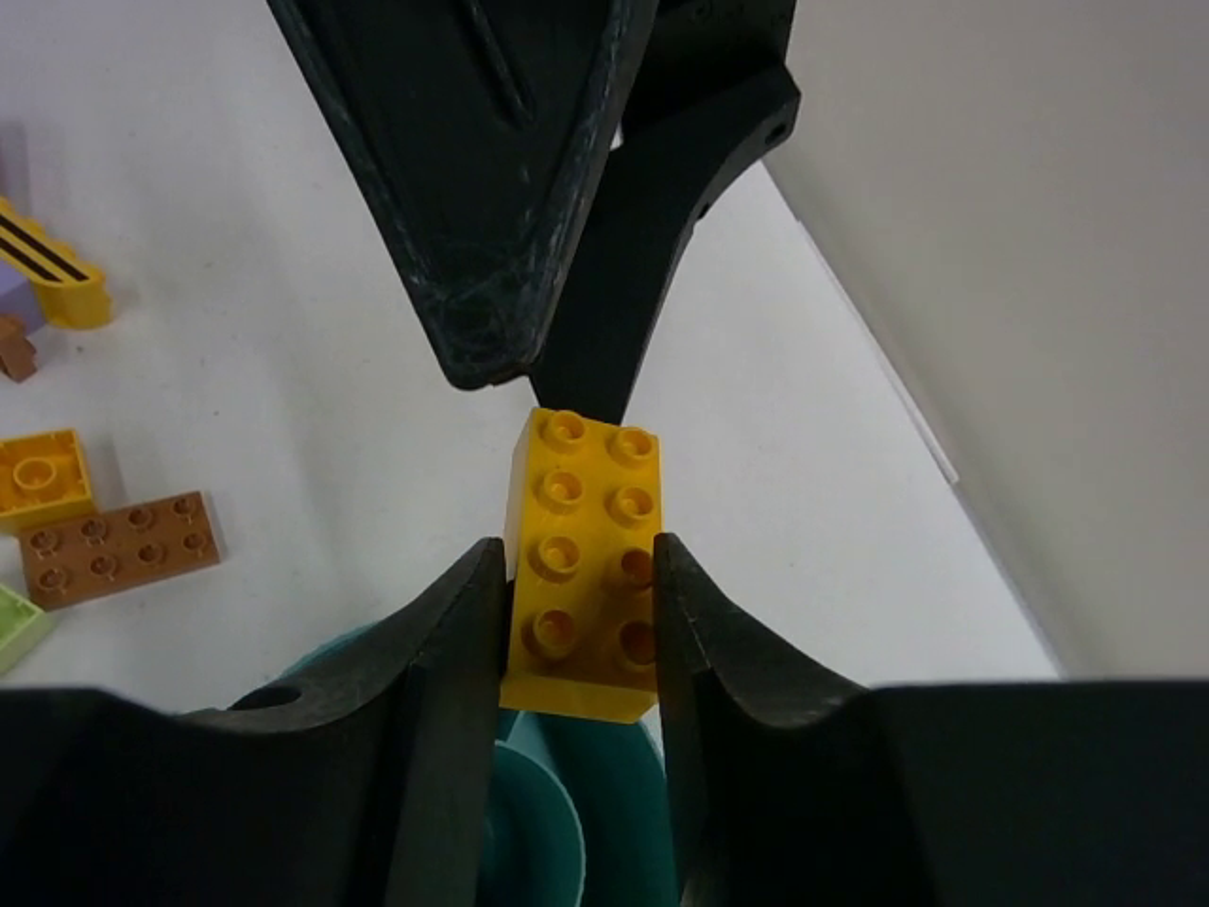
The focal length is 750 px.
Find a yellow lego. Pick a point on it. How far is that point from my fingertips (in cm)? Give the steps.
Where the fingertips would meet: pixel (582, 555), depth ≈ 14.9 cm
Yellow lego: pixel (586, 511), depth ≈ 15.9 cm
Ahead = object depth − fingertip depth = 15.9 − 14.9 = 1.0 cm
Right of the fingertips ≈ 0.1 cm
Down from the fingertips ≈ -0.8 cm
Straight-line distance = √(ahead² + right² + down²) = √(1.0² + 0.1² + (-0.8)²) = 1.3 cm
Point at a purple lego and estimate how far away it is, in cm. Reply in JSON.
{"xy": [19, 301], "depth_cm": 30.5}
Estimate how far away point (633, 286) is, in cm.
20.1
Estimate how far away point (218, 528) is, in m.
0.32
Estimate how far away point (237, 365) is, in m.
0.35
